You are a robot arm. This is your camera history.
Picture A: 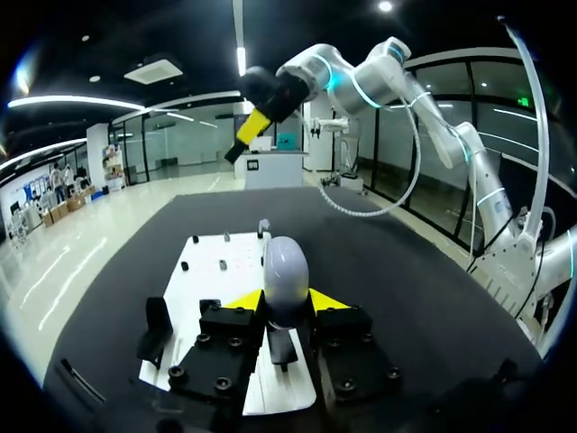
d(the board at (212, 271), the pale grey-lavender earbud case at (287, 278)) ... 0.20 m
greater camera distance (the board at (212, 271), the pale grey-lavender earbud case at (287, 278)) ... The board
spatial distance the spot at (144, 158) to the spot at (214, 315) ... 6.04 m
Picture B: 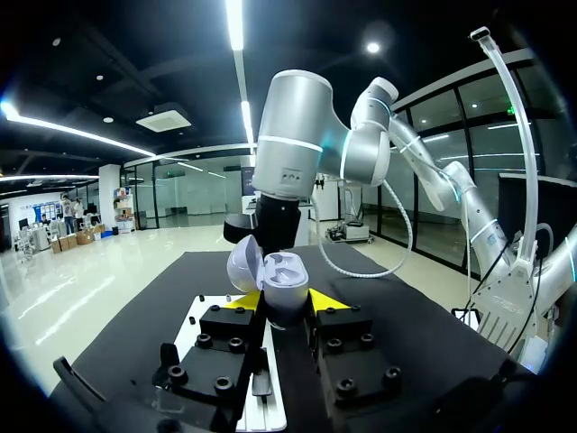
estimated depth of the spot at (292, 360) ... 0.21 m
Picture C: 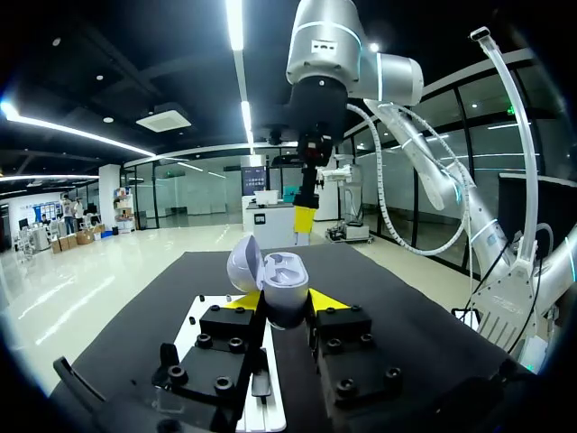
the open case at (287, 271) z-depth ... 0.10 m
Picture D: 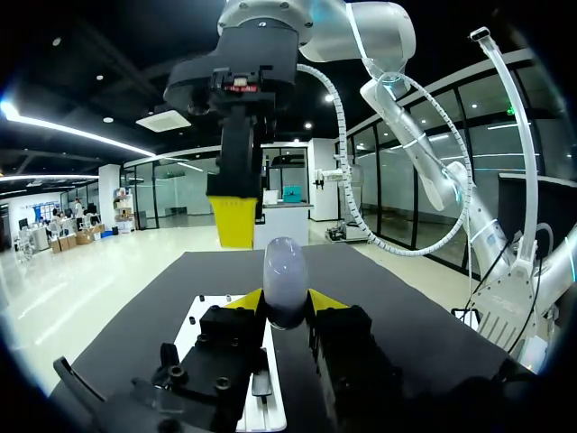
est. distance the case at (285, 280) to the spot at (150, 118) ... 3.72 m
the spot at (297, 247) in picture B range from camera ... 0.75 m
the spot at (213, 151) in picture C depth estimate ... 4.77 m
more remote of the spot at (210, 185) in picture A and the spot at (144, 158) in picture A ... The spot at (144, 158) in picture A
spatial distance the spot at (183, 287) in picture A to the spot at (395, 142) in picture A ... 3.41 m
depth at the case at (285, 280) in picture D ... 0.10 m
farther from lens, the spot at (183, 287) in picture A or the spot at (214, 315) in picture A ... The spot at (183, 287) in picture A
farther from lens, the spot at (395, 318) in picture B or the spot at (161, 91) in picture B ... The spot at (161, 91) in picture B
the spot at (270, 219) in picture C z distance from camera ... 2.49 m
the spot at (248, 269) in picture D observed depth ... 0.55 m
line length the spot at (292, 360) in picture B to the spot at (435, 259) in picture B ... 2.70 m
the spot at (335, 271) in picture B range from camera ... 0.50 m
